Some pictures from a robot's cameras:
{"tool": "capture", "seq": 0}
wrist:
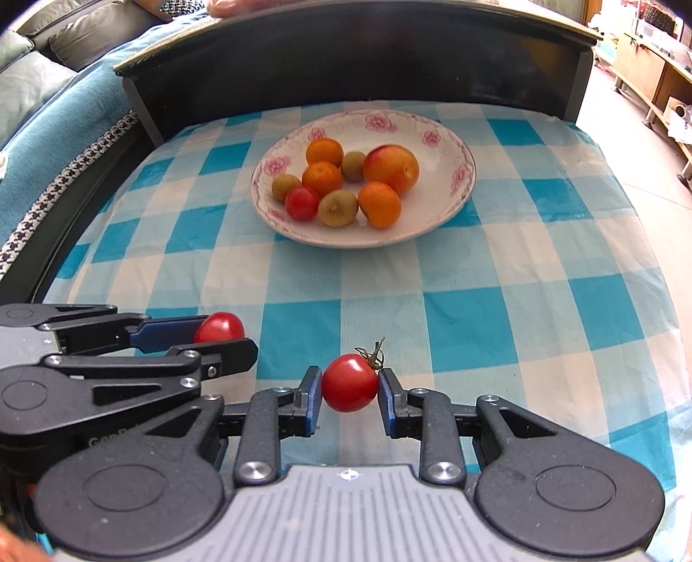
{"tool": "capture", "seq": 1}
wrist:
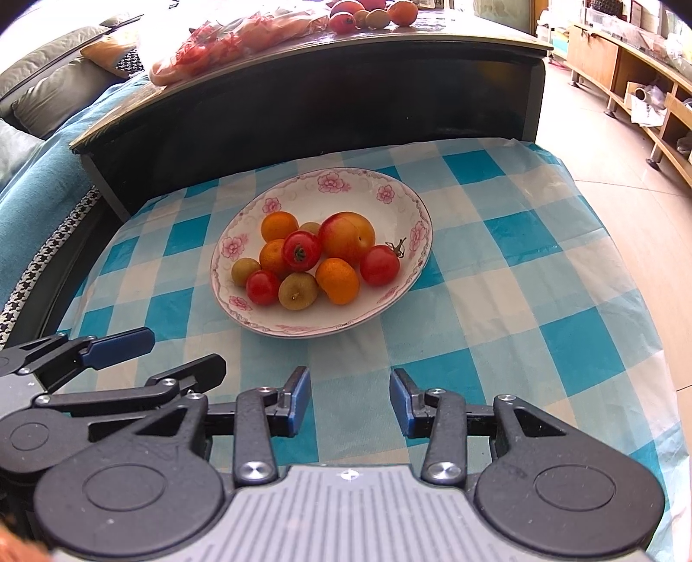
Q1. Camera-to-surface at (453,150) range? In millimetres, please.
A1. 333

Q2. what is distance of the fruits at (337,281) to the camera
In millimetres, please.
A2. 221

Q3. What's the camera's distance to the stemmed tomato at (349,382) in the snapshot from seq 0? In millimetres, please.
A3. 128

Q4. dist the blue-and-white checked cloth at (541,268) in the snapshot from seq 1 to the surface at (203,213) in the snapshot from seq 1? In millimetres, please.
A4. 368

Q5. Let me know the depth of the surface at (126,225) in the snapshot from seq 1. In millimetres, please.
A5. 383

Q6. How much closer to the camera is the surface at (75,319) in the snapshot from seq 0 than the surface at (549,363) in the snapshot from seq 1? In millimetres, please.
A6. 57

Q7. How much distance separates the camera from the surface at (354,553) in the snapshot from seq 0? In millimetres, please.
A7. 38

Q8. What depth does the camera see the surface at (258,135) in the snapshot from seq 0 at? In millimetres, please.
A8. 346

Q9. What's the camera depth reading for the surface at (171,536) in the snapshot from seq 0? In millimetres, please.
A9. 35

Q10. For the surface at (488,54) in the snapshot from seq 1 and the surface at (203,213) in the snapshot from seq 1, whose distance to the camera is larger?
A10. surface at (203,213) in the snapshot from seq 1

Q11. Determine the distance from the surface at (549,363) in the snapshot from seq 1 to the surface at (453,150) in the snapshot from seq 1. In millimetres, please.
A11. 265

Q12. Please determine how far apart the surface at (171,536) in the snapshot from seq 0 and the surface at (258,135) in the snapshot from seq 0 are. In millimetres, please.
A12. 401

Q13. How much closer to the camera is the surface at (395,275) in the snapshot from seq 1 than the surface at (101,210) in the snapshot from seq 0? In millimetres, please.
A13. 126

